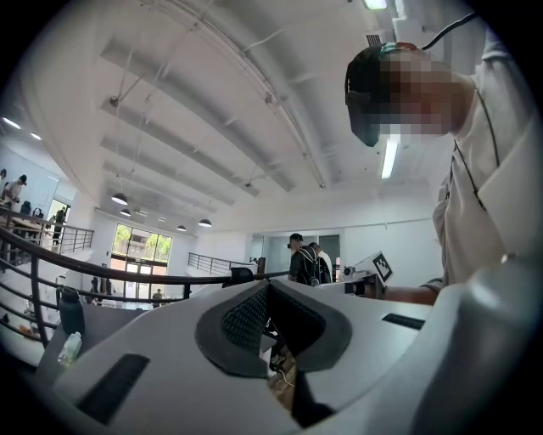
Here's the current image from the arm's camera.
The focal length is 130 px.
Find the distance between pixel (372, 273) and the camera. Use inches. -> 8.3 in
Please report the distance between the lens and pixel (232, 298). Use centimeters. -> 7.3 cm
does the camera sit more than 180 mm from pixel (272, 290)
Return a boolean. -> false
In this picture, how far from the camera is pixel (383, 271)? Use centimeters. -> 20.8 cm
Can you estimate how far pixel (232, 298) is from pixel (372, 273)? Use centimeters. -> 27.8 cm
